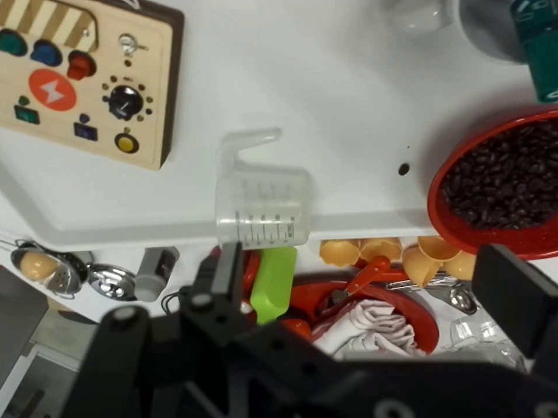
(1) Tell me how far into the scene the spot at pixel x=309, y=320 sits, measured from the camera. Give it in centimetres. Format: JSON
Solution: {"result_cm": 60.9}
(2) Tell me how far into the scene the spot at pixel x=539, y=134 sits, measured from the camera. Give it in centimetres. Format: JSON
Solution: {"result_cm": 33.9}
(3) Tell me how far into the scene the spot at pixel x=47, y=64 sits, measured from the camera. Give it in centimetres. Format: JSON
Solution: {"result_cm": 35.3}
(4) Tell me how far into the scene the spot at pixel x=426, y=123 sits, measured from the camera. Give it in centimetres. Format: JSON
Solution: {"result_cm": 37.8}
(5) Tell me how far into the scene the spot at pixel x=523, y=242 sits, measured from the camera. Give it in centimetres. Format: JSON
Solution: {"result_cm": 39.1}
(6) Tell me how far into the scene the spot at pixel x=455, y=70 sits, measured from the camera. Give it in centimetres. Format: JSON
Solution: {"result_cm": 34.2}
